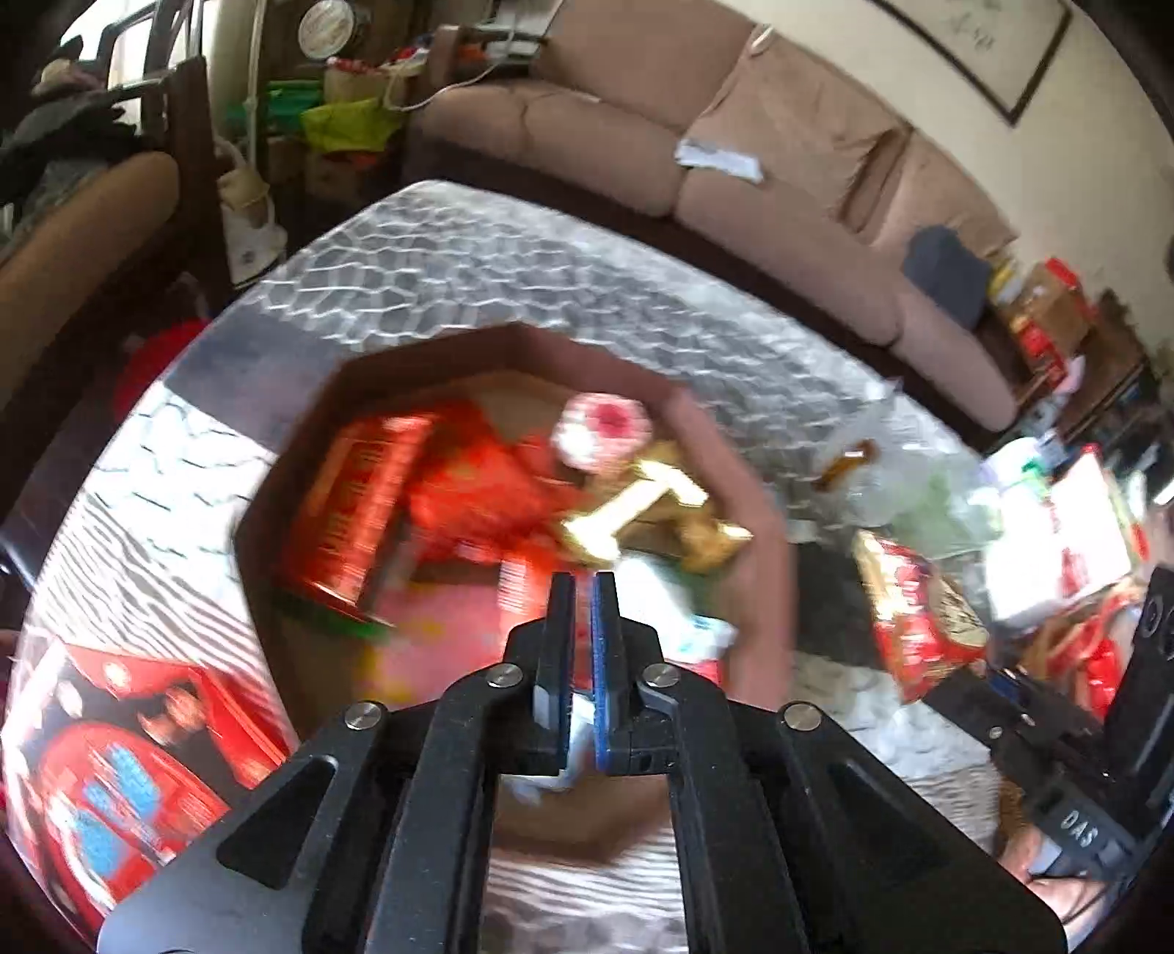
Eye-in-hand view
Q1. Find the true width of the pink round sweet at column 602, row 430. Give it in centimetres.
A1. About 4.7cm

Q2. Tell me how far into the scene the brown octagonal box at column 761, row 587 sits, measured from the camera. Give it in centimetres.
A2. About 23.3cm

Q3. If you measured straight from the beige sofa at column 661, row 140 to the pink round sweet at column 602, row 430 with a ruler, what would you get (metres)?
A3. About 1.033m

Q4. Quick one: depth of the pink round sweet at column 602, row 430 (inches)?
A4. About 9.6in

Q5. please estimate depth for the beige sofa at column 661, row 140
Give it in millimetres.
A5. About 880mm

